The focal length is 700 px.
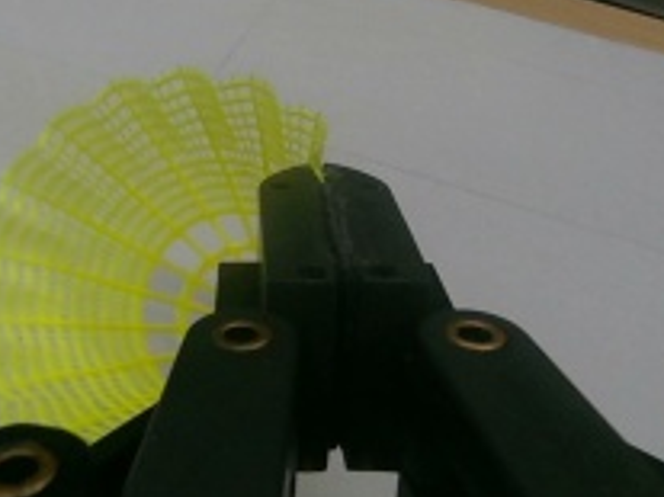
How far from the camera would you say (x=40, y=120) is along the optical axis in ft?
0.716

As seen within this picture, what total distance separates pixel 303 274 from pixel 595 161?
217 mm

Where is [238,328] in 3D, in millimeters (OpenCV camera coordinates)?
(-10, 8, 74)

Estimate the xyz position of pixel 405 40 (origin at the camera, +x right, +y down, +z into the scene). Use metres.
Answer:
(0.032, -0.092, 0.307)

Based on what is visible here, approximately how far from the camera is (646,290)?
0.228 metres

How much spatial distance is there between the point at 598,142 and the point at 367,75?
0.094 meters

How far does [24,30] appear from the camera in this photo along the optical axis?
251 millimetres

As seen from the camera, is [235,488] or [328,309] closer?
[235,488]

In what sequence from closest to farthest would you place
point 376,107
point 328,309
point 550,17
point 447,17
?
point 328,309 → point 376,107 → point 447,17 → point 550,17

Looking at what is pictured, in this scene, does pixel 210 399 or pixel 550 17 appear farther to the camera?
pixel 550 17

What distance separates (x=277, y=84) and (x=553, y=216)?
10.9 centimetres

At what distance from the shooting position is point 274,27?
0.960ft

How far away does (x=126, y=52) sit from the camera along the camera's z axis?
0.256 m

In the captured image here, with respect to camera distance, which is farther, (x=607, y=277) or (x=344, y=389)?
(x=607, y=277)

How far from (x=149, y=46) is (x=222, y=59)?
29mm

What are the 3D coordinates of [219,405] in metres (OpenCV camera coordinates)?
(-0.010, 0.014, 0.062)

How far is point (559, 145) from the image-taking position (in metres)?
0.274

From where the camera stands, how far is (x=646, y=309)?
221mm

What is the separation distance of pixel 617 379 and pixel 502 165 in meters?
0.089

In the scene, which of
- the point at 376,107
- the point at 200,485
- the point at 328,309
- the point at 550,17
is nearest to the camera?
the point at 200,485

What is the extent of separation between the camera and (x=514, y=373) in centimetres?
6.9

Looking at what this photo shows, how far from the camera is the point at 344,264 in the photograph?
0.278 feet

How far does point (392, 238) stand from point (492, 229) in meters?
0.147
